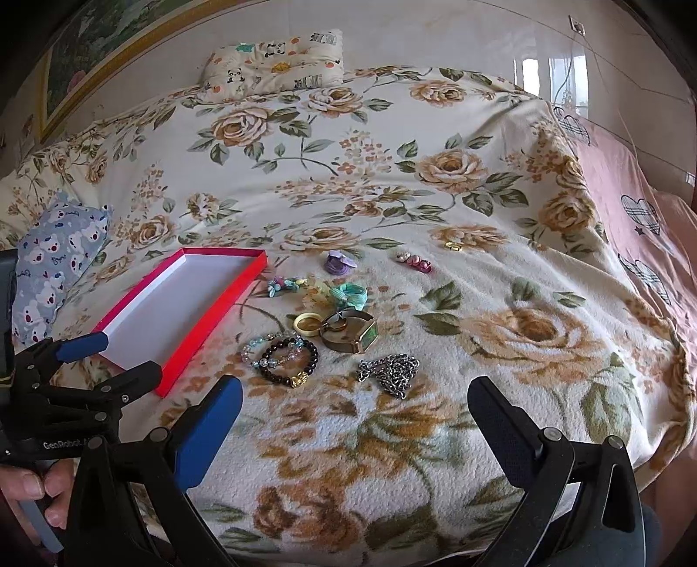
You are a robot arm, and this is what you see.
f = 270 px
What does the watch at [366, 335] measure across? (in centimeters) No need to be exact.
roughly 7 cm
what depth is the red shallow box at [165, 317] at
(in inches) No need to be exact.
roughly 13 in
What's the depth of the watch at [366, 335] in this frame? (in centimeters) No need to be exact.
roughly 27 cm
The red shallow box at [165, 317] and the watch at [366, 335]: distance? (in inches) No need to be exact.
roughly 12 in
